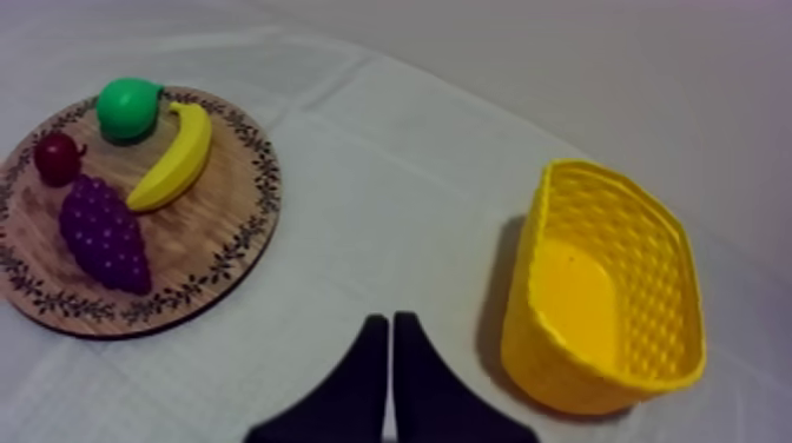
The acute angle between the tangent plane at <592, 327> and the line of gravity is 89°.
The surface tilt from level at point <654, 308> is 80°.
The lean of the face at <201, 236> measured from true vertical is 81°.
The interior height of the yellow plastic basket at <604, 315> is 3.9 inches.
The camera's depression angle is 49°.
